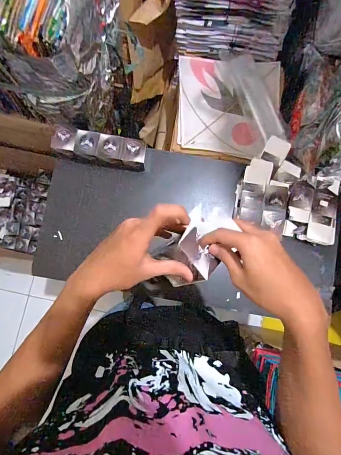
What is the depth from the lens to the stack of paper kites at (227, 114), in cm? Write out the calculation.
Opposite edges: (242, 55), (242, 158)
True size across the line of sight ≈ 34.2 cm
Size in pixels = 158 - 55 = 103 px
Focal length ≈ 270 px
Depth = focal length × true size / size in pixels = 270 × 34.2 / 103 = 89.7 cm
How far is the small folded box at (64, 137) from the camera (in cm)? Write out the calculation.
Opposite edges: (65, 127), (59, 150)
True size across the line of sight ≈ 6.2 cm
Size in pixels = √((65 - 59)² + (150 - 127)²) = 24 px
Depth = focal length × true size / size in pixels = 270 × 6.2 / 24 = 69.8 cm
